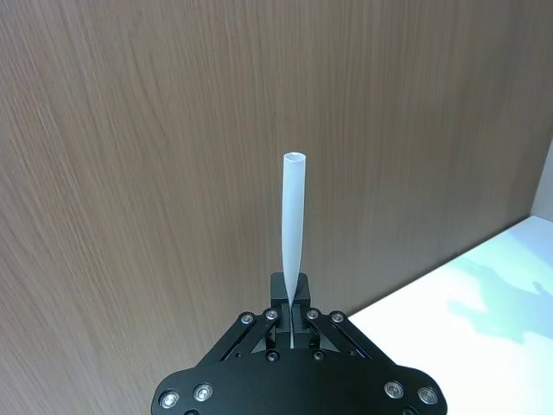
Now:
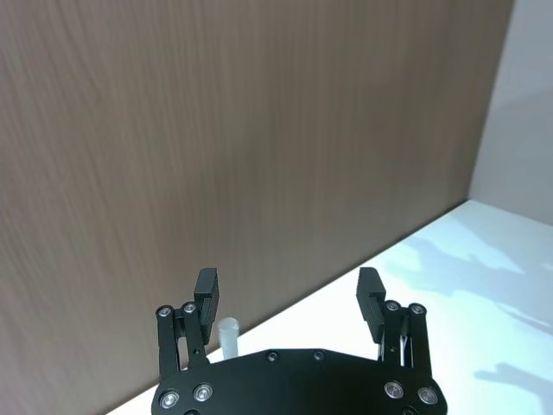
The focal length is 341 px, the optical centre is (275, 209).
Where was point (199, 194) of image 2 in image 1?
[253, 221]
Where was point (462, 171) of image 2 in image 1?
[525, 186]
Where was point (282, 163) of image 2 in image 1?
[333, 190]
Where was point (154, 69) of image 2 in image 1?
[215, 113]
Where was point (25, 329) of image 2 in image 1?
[103, 340]
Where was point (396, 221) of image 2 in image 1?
[448, 240]
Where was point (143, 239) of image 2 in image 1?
[202, 264]
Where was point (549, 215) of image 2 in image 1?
out of view
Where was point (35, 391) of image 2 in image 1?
[110, 392]
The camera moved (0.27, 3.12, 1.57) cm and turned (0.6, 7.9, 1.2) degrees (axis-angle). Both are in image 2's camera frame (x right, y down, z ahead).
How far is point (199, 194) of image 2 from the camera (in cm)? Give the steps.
Same point in image 1: (253, 221)
Lens distortion: small
Without the rotation = (253, 221) rotated by (-0.6, -7.9, -1.2) degrees = (205, 226)
Disparity in y = 226 - 194 = 32 px
Pixels from centre = 226 - 209 = 17 px
Depth = (focal length * move down - pixels from centre * move ahead) / disparity = (341 * 3.12 - 17 * 1.57) / 32 = (1063.92 - 26.69) / 32 = 1037.23 / 32 = 32.4 cm
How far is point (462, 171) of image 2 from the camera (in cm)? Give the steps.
Same point in image 1: (525, 186)
Lens distortion: small
Without the rotation = (525, 186) rotated by (-0.6, -7.9, -1.2) degrees = (458, 187)
Disparity in y = 187 - 171 = 16 px
Pixels from centre = 187 - 209 = -22 px
Depth = (focal length * move down - pixels from centre * move ahead) / disparity = (341 * 3.12 - (-22) * 1.57) / 16 = (1063.92 - (-34.54)) / 16 = 1098.46 / 16 = 68.7 cm
